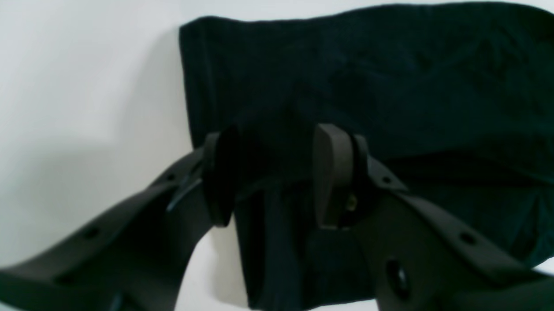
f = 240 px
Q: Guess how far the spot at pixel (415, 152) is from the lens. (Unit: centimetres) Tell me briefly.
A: Roughly 14.7 cm from the viewpoint.
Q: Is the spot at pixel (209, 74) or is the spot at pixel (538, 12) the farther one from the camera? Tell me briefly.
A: My answer is the spot at pixel (538, 12).
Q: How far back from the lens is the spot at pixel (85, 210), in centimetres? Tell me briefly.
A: About 15.7 cm.
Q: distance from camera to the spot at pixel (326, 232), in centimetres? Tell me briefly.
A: About 16.7 cm.
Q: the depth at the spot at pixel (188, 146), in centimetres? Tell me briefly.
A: Somewhere near 16.3 cm.
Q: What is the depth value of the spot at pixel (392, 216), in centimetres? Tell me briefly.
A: About 7.6 cm.
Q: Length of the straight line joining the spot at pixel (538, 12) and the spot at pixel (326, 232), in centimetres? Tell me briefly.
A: I get 24.7 cm.
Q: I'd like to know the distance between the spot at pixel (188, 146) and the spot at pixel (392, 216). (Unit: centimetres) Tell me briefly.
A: Approximately 13.3 cm.
